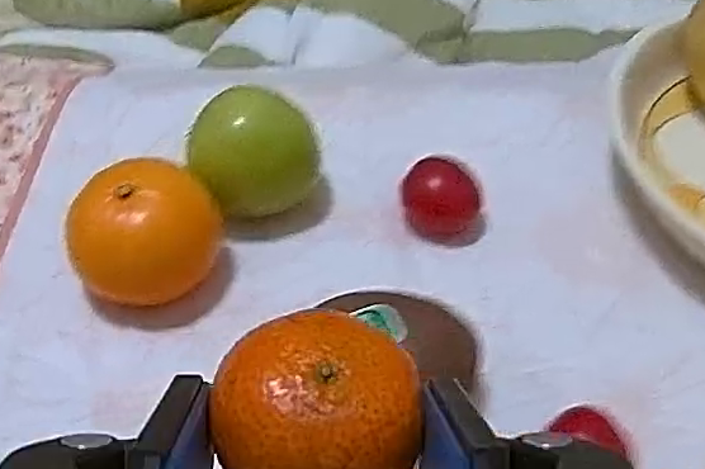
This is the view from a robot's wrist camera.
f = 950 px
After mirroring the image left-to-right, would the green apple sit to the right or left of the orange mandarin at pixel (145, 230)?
left
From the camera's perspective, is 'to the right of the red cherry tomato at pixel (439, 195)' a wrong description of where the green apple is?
yes
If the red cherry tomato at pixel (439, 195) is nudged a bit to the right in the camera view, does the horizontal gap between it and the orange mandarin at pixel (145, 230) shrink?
no
